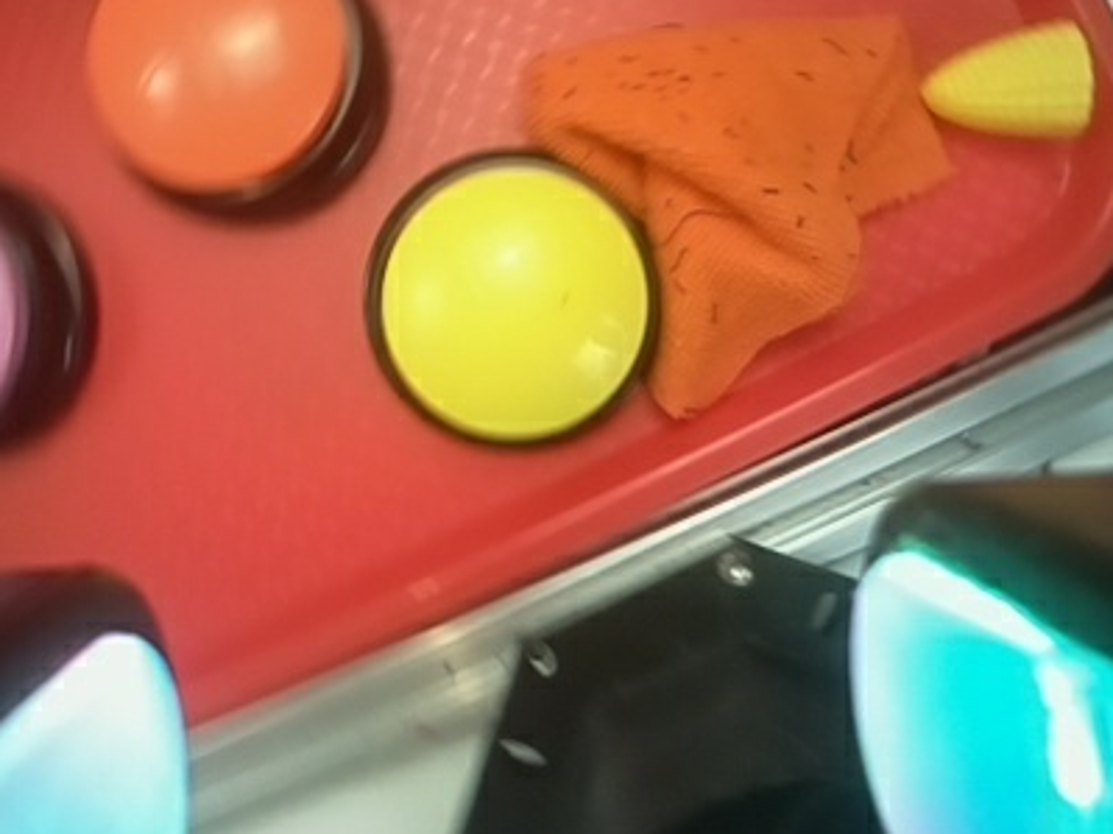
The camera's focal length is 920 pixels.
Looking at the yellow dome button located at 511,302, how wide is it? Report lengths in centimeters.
~7.7 cm
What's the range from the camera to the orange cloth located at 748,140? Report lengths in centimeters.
~23.6 cm
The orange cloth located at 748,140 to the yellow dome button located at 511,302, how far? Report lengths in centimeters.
~7.4 cm
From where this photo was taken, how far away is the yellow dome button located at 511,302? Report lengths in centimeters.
~23.9 cm
